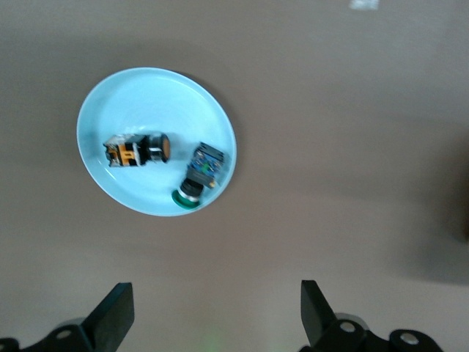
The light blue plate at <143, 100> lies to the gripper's left.
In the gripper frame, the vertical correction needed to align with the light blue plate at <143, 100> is 13.8 cm up.
